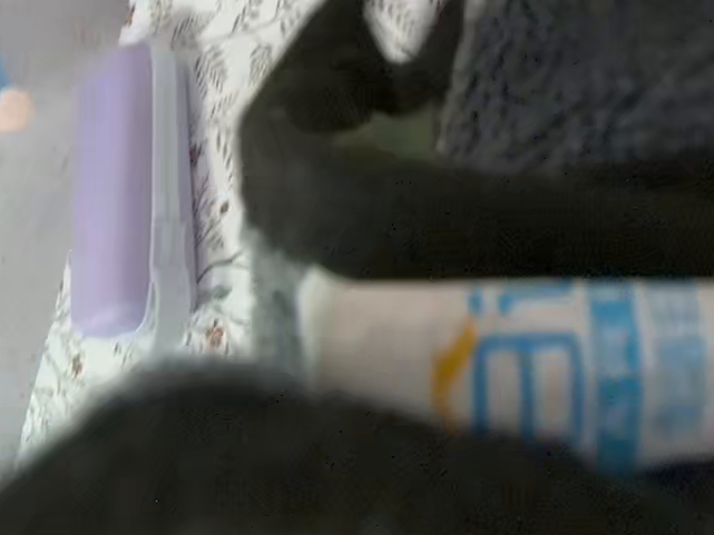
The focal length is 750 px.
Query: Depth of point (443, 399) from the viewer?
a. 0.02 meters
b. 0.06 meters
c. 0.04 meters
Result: b.
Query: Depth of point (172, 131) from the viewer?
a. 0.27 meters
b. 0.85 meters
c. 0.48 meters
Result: c.
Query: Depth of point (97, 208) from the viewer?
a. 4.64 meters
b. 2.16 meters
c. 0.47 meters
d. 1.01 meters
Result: c.
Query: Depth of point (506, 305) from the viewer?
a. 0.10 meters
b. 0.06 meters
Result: b.
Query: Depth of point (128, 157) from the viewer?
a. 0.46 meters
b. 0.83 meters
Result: a.
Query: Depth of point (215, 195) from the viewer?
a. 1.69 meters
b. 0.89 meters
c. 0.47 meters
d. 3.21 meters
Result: c.
